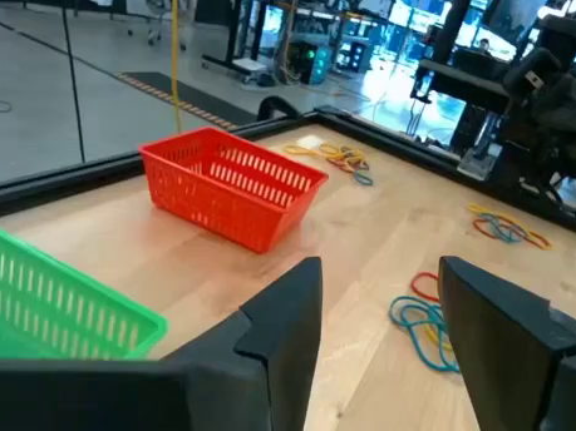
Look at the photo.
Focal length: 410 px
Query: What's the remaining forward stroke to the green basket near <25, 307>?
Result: 9.2 centimetres
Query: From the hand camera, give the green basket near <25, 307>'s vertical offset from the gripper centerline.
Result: down: 7.1 centimetres
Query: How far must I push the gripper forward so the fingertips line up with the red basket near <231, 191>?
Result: 22.7 centimetres
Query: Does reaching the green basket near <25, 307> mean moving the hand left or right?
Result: left
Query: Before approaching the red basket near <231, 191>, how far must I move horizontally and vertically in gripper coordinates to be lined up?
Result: left: 10.3 centimetres and down: 4.6 centimetres
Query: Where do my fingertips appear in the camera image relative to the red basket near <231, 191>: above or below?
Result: below
